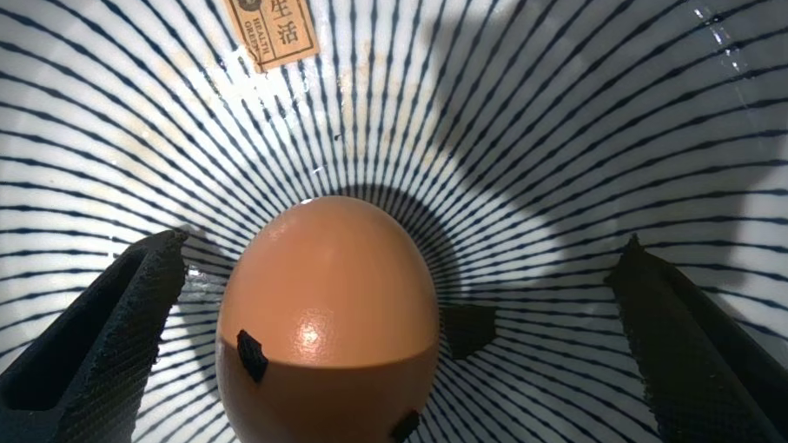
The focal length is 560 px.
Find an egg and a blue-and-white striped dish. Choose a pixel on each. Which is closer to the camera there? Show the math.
Egg: at (327, 319), depth ~ 8.7 cm
Blue-and-white striped dish: at (559, 115), depth ~ 10.9 cm
Depths: 8.7 < 10.9
Closer: egg
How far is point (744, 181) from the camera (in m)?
0.10
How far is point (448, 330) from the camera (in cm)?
13.1
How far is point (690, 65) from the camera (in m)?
0.10
